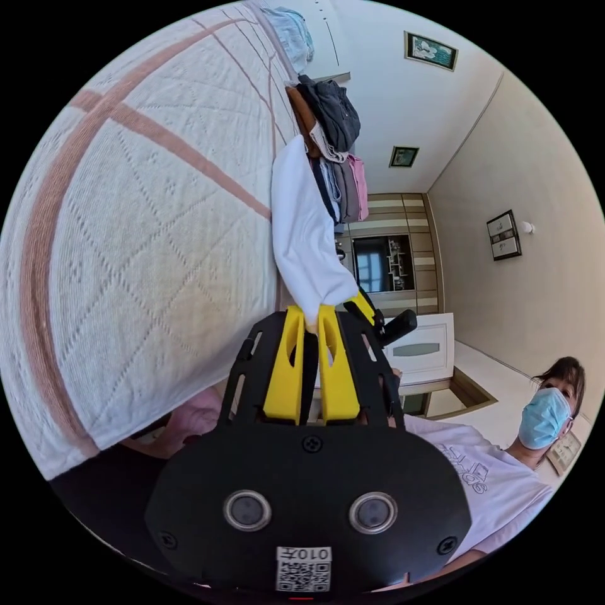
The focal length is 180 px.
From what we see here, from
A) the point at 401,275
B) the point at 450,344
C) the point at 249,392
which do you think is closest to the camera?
the point at 249,392

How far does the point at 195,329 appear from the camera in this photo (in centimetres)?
7.8

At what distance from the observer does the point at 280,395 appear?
67 mm

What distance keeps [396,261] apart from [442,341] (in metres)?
1.928

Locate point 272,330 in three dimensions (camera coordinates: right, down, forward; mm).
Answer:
(-19, 12, 98)

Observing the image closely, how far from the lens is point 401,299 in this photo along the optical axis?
10.472 ft

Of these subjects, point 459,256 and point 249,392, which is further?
point 459,256

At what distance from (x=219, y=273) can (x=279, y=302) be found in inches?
3.50

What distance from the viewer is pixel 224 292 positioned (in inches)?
3.86

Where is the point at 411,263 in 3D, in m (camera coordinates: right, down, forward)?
(2.099, -0.899, 3.067)

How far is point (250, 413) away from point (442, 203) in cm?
384.0

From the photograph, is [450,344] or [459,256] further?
[459,256]

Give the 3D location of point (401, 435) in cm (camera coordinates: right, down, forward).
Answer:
(3.3, 4.3, 4.6)

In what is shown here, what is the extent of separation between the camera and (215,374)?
10.4cm

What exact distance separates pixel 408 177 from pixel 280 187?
3581mm

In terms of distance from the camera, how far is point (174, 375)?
0.067 metres

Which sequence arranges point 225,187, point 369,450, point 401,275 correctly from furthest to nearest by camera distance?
point 401,275 → point 225,187 → point 369,450

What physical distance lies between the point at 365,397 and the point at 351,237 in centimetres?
356.0

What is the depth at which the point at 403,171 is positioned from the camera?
2.146m

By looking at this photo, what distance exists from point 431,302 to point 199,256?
3906mm

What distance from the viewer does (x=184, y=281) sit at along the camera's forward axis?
69 mm

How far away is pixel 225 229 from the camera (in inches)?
3.74

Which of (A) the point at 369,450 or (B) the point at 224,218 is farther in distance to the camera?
(B) the point at 224,218
